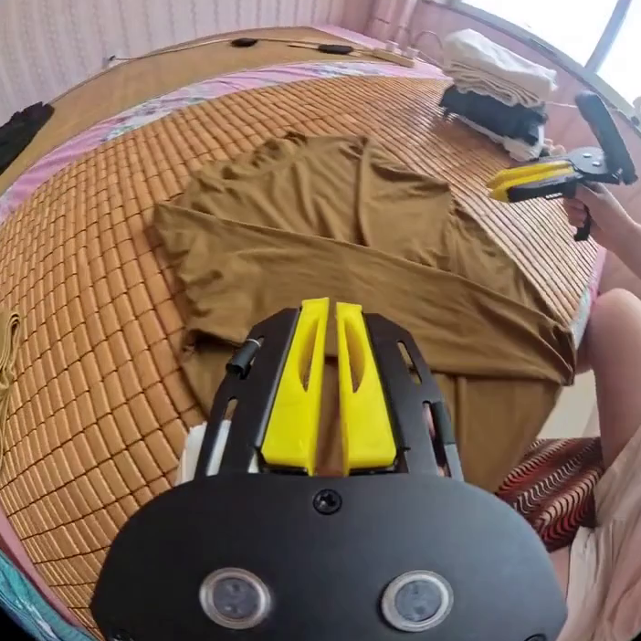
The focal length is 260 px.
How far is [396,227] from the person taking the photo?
37.6 cm

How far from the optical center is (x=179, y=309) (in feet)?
0.99

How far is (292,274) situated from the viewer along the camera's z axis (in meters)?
0.33

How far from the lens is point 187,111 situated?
433 mm

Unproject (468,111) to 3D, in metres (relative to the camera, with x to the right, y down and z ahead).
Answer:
(0.451, -0.636, 0.537)

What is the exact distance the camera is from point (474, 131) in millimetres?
584

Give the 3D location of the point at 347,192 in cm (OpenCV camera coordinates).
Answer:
(4.5, -22.1, 40.8)

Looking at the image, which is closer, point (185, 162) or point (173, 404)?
point (173, 404)

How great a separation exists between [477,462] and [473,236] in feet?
1.21

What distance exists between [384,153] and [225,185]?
33.3 cm

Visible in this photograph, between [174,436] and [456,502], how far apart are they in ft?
0.99

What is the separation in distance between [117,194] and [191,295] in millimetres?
271

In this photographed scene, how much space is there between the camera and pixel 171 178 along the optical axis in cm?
35.8

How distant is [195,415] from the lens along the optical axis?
264mm

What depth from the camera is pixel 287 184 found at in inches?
15.30

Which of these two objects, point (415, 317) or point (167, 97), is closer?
point (415, 317)

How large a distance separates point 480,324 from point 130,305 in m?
0.50

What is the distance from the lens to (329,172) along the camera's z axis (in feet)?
1.38

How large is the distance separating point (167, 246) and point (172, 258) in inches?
0.85

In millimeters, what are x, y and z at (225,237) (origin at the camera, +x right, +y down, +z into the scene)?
(-136, -115, 339)

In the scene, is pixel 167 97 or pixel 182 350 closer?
pixel 182 350
